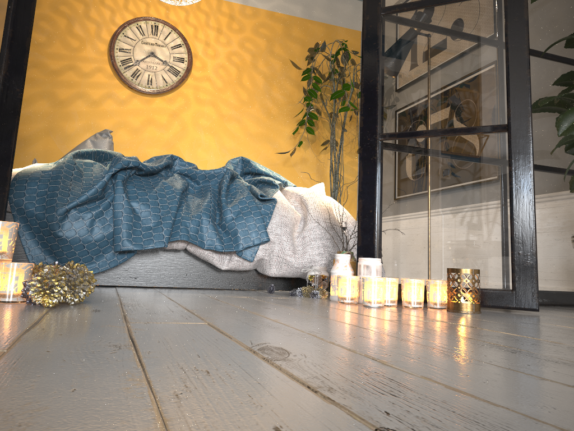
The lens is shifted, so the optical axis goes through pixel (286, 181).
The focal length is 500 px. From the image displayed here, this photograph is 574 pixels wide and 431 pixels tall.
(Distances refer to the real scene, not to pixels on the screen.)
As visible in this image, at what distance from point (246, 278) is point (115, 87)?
2.73 meters

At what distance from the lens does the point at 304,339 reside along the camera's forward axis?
85 centimetres

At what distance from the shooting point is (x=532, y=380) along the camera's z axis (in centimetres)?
60

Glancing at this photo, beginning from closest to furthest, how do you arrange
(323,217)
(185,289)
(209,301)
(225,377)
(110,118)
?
1. (225,377)
2. (209,301)
3. (185,289)
4. (323,217)
5. (110,118)

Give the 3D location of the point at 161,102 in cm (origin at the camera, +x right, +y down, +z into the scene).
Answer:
(-113, -71, 446)

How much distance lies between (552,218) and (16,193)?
2.36m

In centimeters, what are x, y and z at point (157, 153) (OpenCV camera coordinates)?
(-115, -25, 438)

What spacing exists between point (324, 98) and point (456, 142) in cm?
323

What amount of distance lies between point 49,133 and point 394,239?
3.28 meters

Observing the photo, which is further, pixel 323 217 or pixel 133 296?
pixel 323 217

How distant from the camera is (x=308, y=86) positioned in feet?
14.8

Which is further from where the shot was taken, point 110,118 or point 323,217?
point 110,118

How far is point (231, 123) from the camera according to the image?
15.3 ft

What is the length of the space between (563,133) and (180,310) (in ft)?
4.84

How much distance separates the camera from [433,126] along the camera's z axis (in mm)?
1943

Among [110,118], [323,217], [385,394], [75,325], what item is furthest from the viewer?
[110,118]

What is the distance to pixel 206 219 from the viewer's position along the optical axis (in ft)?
7.11

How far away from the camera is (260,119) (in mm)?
4762

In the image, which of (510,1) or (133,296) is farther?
(510,1)

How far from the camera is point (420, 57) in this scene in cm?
201

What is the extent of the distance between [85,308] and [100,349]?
56cm

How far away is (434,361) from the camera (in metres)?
0.69

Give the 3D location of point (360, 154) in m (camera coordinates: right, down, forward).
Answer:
(0.30, -0.11, 2.04)
